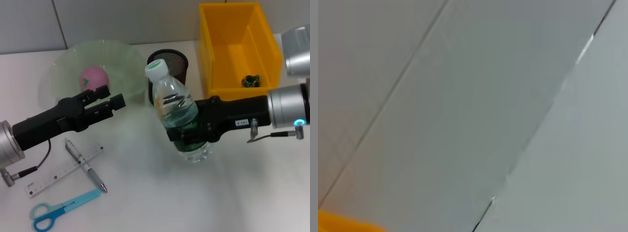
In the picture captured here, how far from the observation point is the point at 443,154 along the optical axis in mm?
708

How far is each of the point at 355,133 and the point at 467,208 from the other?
13.37 inches

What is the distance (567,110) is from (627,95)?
96 mm

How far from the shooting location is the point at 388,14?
0.512 meters

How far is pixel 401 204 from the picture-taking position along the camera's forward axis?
26.71 inches

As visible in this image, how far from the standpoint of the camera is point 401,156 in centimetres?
63.2

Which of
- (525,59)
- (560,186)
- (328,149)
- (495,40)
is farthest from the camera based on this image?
(560,186)

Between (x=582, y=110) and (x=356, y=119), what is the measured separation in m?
0.464

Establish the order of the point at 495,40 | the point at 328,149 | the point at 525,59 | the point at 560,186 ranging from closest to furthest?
the point at 328,149 → the point at 495,40 → the point at 525,59 → the point at 560,186

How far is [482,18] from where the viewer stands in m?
0.640

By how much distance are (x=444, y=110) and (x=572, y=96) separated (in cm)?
32.1

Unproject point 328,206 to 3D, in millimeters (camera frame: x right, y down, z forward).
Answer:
(-148, 92, 564)

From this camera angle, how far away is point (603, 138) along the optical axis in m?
0.877

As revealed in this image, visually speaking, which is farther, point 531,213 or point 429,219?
point 531,213

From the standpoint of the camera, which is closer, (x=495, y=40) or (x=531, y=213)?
(x=495, y=40)

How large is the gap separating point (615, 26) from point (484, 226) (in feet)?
1.284

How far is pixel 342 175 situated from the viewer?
56.0 cm

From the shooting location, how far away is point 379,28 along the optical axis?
1.676 feet

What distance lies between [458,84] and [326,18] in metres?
0.233

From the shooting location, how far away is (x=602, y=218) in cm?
84.0

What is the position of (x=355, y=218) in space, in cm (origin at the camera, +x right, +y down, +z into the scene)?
(-13.0, 11.5, 61.3)

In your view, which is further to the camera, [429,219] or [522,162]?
[522,162]

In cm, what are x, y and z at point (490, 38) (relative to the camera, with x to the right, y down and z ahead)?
(2.1, -9.2, 67.5)
